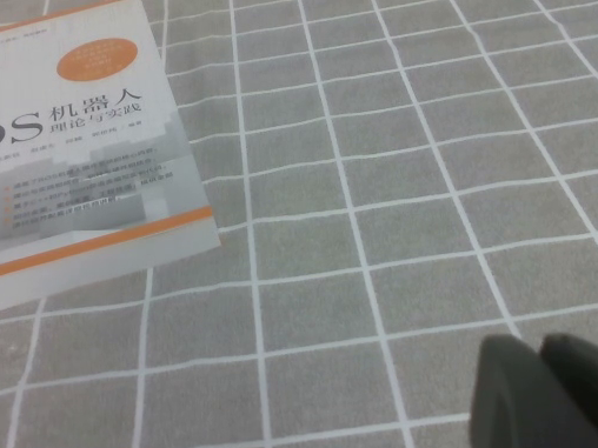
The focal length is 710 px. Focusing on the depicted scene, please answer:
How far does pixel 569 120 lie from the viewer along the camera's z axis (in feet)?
1.175

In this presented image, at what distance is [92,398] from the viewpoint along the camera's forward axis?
27.0 cm

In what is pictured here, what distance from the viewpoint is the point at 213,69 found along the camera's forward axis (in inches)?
17.42

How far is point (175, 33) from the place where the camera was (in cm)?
48.2

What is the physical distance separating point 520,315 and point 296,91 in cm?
19.8

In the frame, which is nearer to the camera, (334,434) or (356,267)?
(334,434)

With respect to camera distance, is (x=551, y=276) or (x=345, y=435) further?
(x=551, y=276)

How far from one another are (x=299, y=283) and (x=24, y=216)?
0.135 metres

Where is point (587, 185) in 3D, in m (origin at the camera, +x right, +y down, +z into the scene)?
(0.126, -0.017, 0.322)

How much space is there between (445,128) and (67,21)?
255mm

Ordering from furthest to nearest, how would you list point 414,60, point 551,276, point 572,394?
point 414,60
point 551,276
point 572,394

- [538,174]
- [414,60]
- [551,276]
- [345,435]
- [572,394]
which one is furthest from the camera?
[414,60]

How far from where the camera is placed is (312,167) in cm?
35.8

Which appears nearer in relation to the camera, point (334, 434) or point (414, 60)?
point (334, 434)

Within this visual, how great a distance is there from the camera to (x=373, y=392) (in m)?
0.256

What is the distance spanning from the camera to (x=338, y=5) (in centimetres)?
48.3

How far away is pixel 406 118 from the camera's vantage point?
14.90 inches

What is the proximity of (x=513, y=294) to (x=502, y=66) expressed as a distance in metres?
0.169

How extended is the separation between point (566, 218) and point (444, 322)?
0.077 m

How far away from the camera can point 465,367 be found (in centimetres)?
25.9

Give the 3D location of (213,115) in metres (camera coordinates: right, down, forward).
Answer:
(-0.049, -0.062, 0.405)

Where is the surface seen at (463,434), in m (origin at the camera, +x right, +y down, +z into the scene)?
(0.054, 0.070, 0.238)

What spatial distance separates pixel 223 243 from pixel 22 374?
102mm
